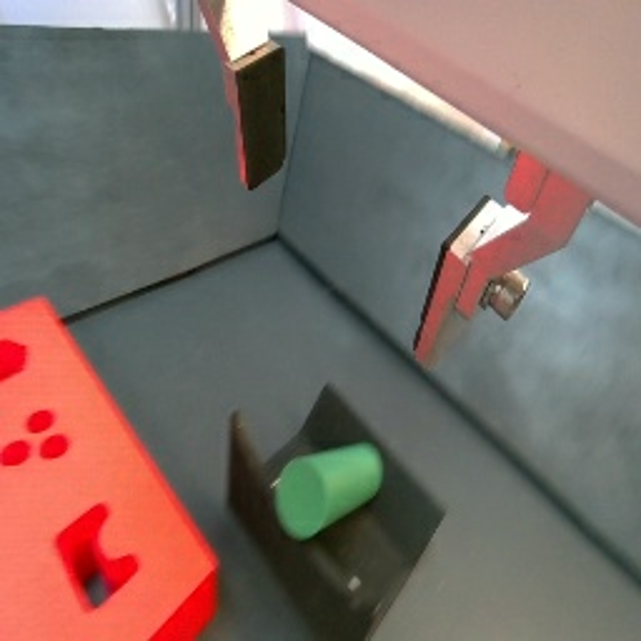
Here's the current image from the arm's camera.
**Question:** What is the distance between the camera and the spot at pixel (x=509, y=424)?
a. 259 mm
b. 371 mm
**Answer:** b

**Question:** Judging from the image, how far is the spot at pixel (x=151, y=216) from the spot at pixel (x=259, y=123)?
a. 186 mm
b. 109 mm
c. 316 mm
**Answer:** c

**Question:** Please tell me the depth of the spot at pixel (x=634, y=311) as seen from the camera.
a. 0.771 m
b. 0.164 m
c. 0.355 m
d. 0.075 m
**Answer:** c

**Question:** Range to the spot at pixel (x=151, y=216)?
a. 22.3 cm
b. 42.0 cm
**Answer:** b

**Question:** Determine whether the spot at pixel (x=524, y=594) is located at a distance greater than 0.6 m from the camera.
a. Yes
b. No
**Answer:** b

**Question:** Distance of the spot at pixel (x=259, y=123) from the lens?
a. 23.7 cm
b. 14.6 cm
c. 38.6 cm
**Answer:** b

